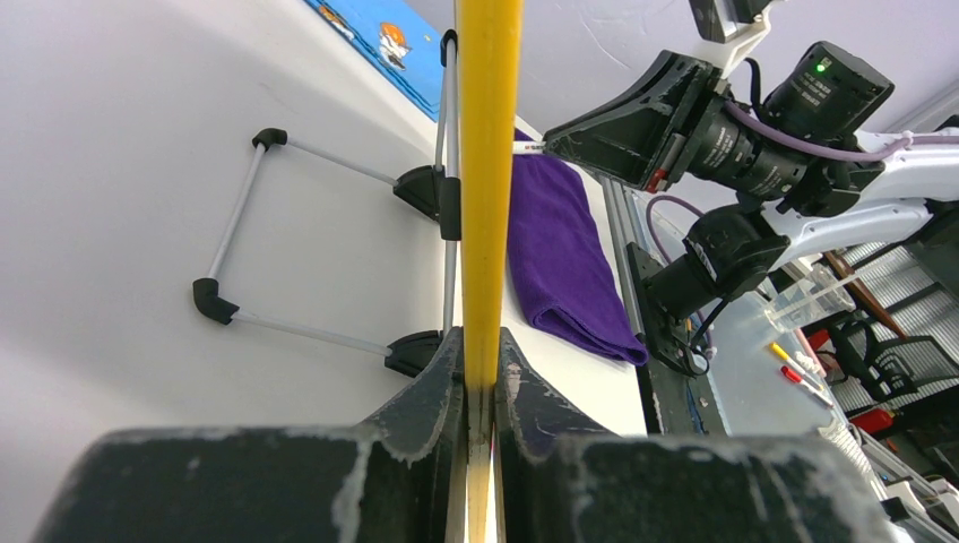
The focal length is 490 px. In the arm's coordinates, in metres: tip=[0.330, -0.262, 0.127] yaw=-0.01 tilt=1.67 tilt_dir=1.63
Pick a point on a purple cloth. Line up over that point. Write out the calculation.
Purple cloth: at (564, 283)
Spot straight below the gripper: (322, 479)
Error right in the picture ≈ 0.173 m
Error up in the picture ≈ 0.219 m
Picture right, in the arm's axes = (cos(yaw), sin(yaw)) = (cos(-0.01), sin(-0.01)) = (1.000, -0.010)
Picture up, in the arm's axes = (-sin(yaw), cos(yaw)) = (0.010, 1.000)
Move = error right × picture right + error up × picture up = 0.173 × (1.000, -0.010) + 0.219 × (0.010, 1.000) = (0.175, 0.217) m
Goal = tip + move = (0.330, -0.262) + (0.175, 0.217) = (0.505, -0.045) m
Distance to move = √(0.175² + 0.217²) = 0.279 m
Lined up already (within 0.02 m)? 0.279 ≥ 0.02, so no
